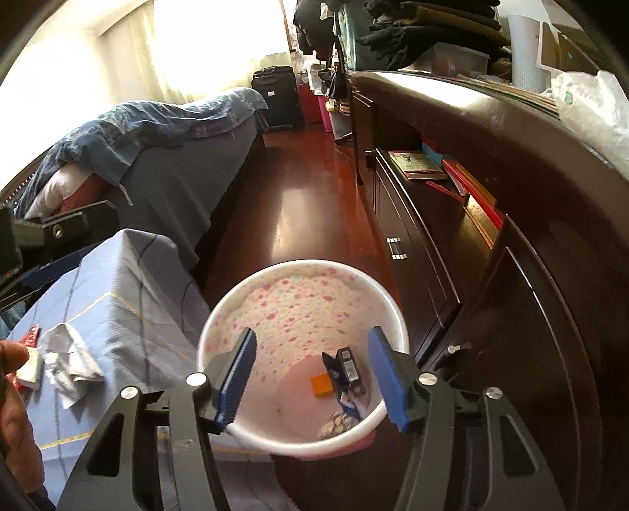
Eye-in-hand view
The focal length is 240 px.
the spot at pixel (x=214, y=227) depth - 106 centimetres
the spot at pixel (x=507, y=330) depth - 17 centimetres
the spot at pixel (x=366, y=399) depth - 36 centimetres
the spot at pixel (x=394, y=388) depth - 7 centimetres
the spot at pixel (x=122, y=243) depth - 28 centimetres
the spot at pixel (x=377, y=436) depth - 45 centimetres
